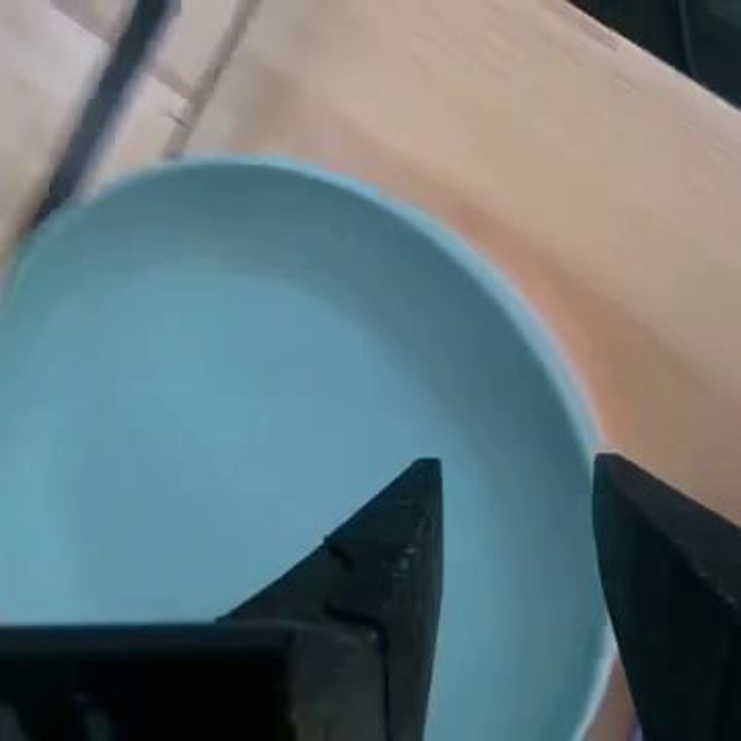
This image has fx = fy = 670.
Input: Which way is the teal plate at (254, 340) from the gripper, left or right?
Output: left
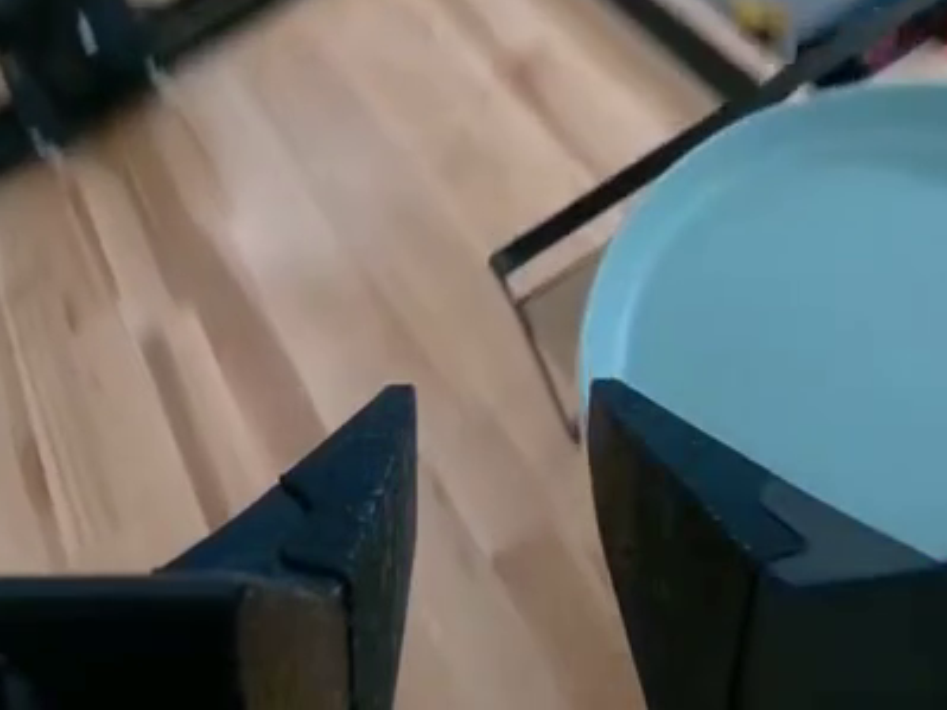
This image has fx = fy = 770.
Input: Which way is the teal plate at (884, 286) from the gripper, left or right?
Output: right
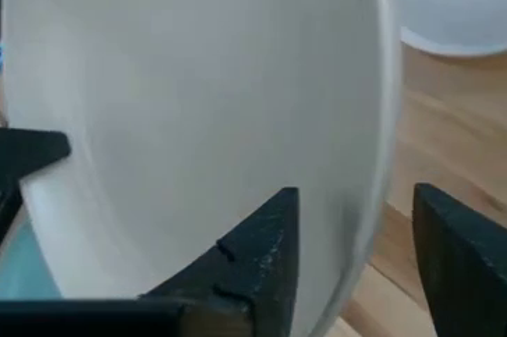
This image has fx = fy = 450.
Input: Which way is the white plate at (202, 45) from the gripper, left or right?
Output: left
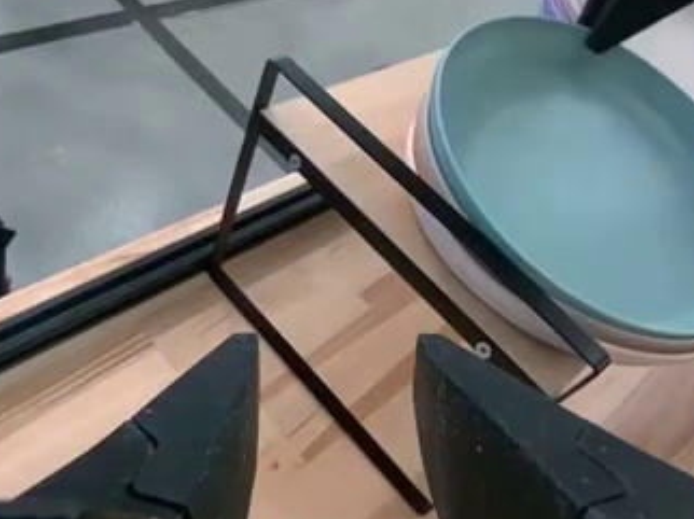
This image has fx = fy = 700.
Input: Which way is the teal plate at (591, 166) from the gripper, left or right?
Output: right
